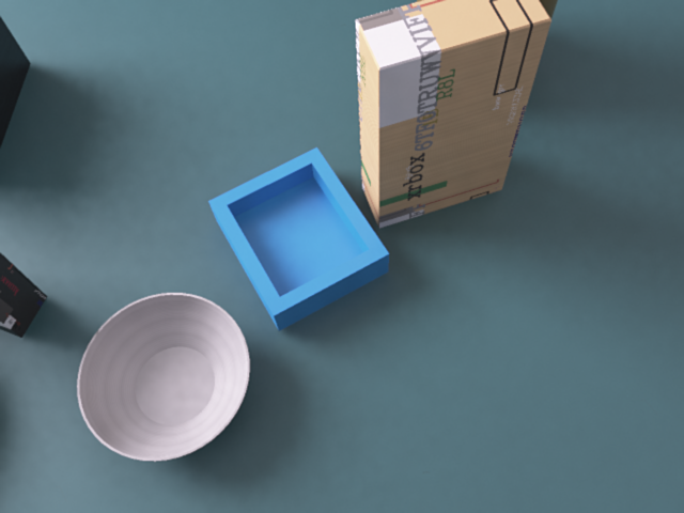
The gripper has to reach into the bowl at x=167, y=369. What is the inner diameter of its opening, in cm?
approx. 8.7 cm

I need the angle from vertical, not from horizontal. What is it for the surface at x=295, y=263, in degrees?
approx. 90 deg

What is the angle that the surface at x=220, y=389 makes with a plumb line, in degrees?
approx. 54 deg

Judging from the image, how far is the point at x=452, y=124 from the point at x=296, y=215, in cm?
approx. 11.5 cm

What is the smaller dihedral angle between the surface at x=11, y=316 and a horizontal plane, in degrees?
approx. 90 deg

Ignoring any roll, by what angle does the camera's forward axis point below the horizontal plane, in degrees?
approx. 64 deg

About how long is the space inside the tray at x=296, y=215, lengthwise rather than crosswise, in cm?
approx. 6.7 cm

